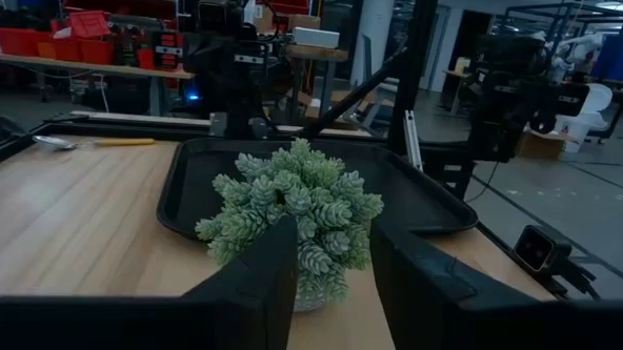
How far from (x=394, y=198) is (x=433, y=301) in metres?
0.518

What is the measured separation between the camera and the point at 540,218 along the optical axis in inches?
110.72

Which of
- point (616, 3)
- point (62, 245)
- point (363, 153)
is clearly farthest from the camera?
point (616, 3)

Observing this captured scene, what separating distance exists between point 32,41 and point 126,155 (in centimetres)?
194.6

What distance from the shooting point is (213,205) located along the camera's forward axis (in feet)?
1.560

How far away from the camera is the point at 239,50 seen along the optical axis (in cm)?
54.5

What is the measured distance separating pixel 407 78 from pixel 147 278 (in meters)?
0.636

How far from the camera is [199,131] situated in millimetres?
746

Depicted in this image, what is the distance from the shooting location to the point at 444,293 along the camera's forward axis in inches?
2.47

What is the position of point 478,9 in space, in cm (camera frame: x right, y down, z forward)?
(238.7, -236.6, 486.3)

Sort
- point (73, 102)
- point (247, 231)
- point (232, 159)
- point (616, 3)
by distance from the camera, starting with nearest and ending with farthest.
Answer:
point (247, 231) → point (232, 159) → point (73, 102) → point (616, 3)

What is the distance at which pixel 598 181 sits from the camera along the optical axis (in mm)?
3942

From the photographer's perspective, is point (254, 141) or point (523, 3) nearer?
point (254, 141)

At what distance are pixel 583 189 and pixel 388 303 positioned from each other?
4554 mm

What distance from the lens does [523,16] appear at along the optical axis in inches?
191.24

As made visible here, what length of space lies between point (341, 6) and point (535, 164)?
10.717ft

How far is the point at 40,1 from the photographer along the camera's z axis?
3.517 metres

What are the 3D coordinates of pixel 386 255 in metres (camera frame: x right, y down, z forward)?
(0.020, 0.022, 0.090)

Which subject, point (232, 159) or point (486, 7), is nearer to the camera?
point (232, 159)

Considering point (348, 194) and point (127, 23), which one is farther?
point (127, 23)

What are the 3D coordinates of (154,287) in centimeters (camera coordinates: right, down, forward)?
(-15.0, 10.7, 32.1)

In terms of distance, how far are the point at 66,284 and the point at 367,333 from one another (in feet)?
0.917

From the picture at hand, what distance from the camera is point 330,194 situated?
0.636 ft
